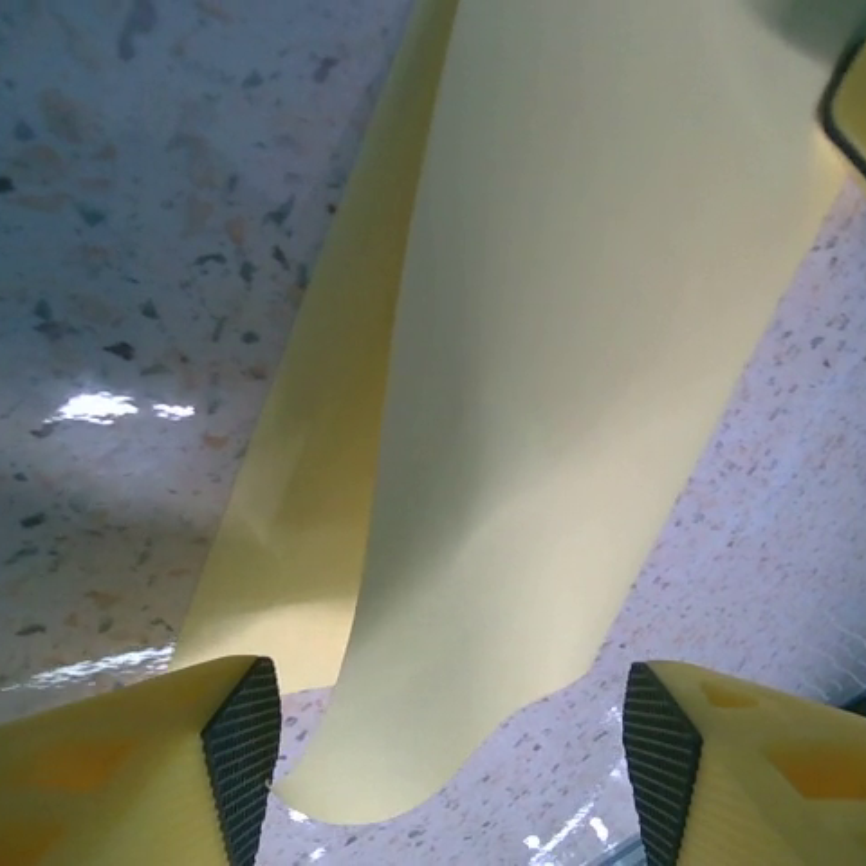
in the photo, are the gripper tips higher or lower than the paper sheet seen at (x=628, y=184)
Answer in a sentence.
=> The gripper tips are lower in the photo.
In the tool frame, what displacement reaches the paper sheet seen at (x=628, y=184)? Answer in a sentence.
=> Measured from the fingertips in gripper coordinates, the paper sheet seen at (x=628, y=184) lies 24 millimetres to the right, 59 millimetres up and 37 millimetres forward.
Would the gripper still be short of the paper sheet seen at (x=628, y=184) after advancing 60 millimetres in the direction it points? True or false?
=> False.
